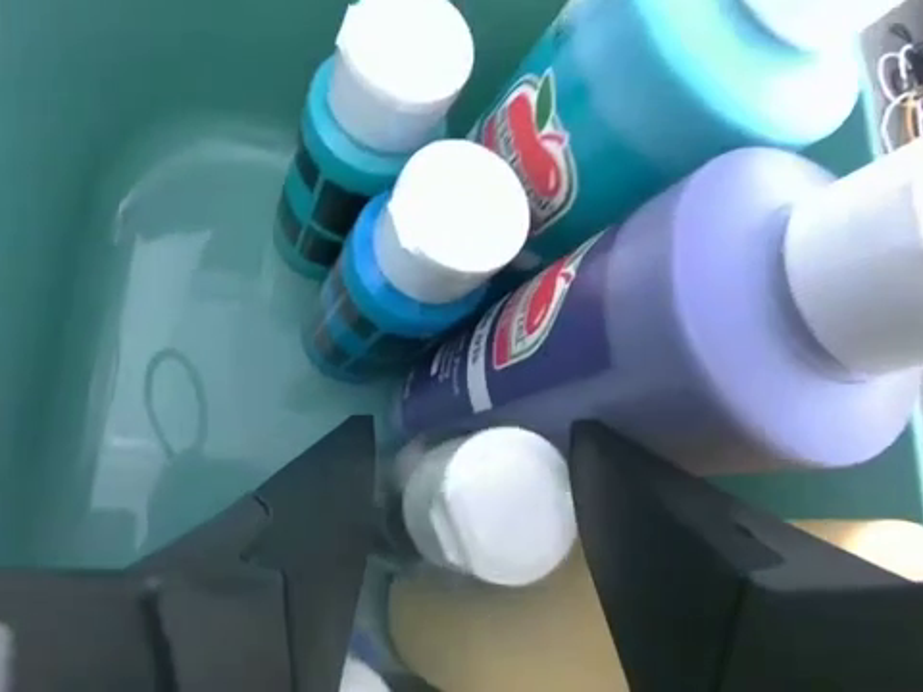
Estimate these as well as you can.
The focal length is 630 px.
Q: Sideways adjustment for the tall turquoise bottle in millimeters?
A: Right by 29 mm.
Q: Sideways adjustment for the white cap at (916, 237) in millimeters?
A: Right by 44 mm.
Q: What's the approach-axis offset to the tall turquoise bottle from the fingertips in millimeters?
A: Roughly 16 mm.
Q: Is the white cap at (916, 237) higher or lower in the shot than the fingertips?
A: Higher.
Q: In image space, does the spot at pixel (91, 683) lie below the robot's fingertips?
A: Yes.
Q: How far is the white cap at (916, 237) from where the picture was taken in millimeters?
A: Roughly 67 mm.
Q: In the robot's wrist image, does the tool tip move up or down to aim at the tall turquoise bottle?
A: Up.
